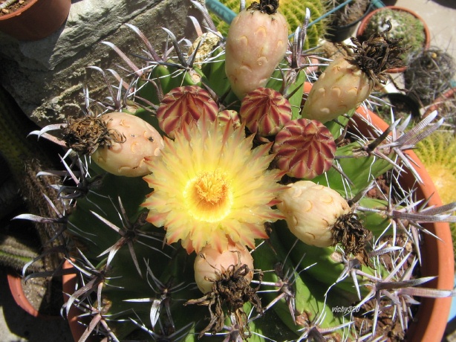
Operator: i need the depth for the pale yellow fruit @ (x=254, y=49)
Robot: 300 mm.
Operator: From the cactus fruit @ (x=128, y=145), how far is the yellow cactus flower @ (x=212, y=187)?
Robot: 44 mm.
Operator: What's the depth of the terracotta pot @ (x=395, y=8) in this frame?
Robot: 753 mm.
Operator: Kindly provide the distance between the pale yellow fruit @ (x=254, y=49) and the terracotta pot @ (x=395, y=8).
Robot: 508 mm.
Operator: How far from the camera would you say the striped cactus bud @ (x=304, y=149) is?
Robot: 292 mm.
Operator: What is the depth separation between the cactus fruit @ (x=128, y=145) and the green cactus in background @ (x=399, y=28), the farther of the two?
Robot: 416 mm.
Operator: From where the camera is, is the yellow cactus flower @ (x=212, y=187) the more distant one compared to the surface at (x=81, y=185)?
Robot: No.
